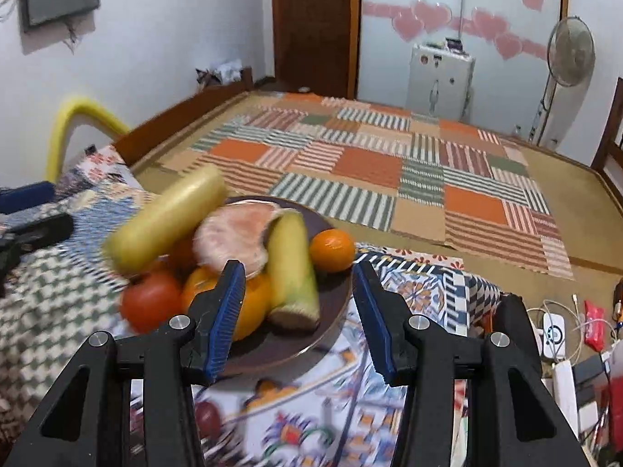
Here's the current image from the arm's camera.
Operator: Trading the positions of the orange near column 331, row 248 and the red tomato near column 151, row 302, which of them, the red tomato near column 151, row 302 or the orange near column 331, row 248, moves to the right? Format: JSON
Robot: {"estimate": "the red tomato"}
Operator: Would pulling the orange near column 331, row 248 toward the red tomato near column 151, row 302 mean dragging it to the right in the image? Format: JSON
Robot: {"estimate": "no"}
